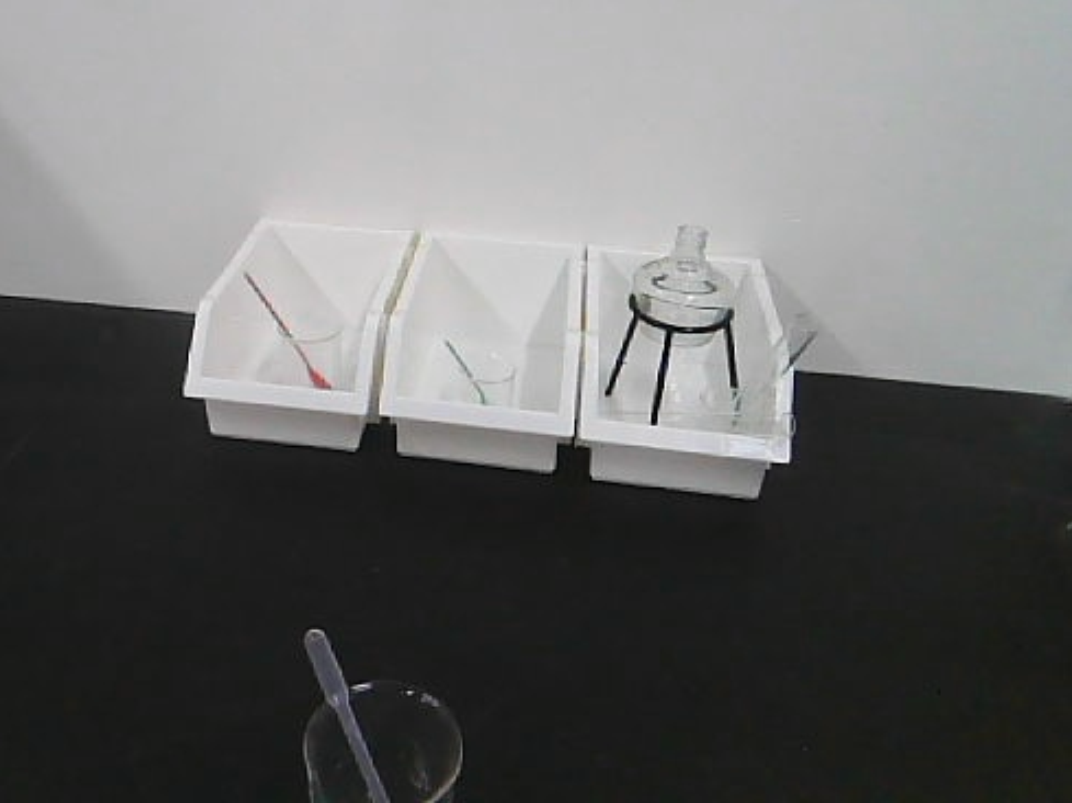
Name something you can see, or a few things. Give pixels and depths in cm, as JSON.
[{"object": "black wire tripod stand", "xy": [658, 385], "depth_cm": 98.3}, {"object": "red stirring rod", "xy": [318, 380], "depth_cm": 99.2}, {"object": "glass flask", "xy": [687, 292], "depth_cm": 84.7}]
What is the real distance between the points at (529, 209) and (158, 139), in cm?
36.5
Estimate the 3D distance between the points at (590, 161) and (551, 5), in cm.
14.5
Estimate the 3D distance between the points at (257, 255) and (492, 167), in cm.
23.8
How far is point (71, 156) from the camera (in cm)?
107.2
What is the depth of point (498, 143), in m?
0.994
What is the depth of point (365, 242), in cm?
104.9
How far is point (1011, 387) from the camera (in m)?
0.985
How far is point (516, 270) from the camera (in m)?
1.024
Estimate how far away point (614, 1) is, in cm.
92.4
